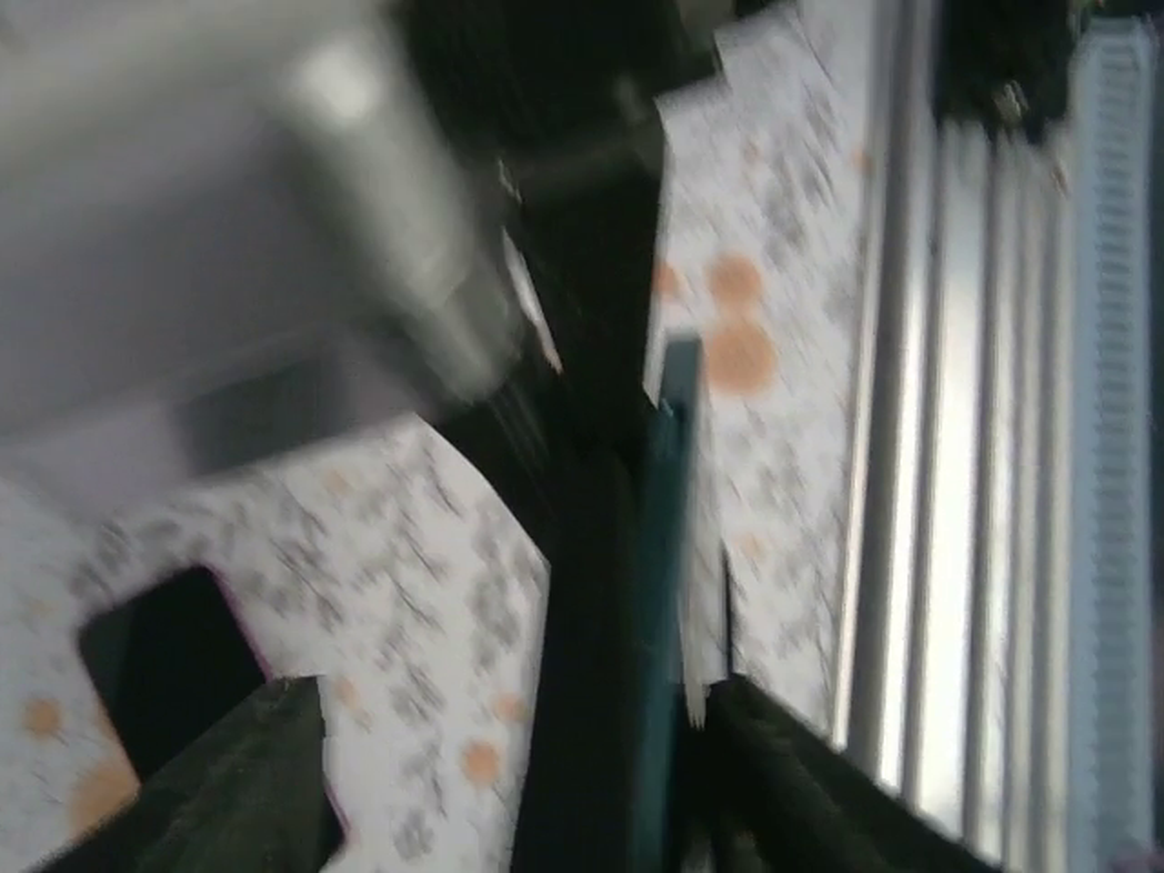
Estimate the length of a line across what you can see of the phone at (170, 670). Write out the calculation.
Real span ≈ 6.9 cm
Edge pixels: (105, 707), (245, 629)
Span in pixels = √((245 − 105)² + (707 − 629)²) = 160 px
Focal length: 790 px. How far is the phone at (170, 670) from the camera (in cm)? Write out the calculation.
Distance = focal length × real span ÷ span in pixels = 790 × 6.9 ÷ 160 = 34.1 cm
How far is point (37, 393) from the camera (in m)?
0.06
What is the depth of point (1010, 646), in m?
0.38
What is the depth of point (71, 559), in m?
0.37
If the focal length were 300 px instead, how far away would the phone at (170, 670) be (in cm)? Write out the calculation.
Distance = focal length × real span ÷ span in pixels = 300 × 6.9 ÷ 160 = 12.9 cm
